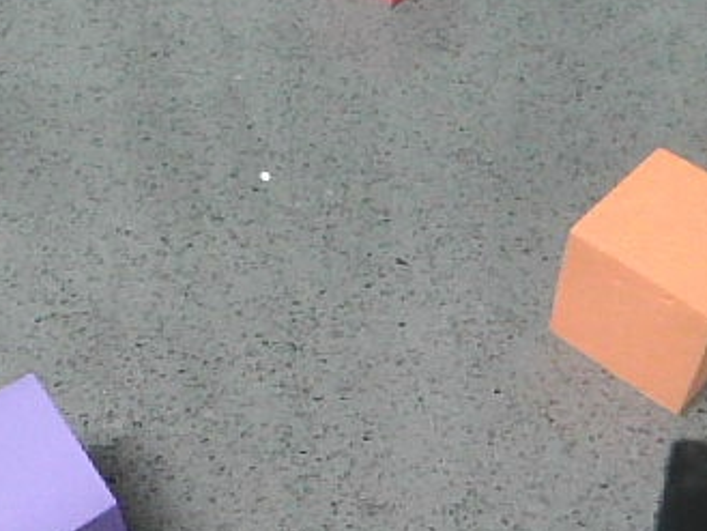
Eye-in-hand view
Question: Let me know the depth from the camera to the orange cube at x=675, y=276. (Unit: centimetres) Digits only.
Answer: 37.5

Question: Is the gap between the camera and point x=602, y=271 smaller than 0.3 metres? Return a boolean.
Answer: false

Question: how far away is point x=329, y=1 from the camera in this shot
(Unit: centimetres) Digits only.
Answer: 57.5

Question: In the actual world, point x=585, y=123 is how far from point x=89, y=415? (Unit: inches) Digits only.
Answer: 10.6

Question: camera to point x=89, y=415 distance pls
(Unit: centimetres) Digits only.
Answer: 40.7

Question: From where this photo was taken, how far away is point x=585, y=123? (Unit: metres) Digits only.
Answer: 0.514

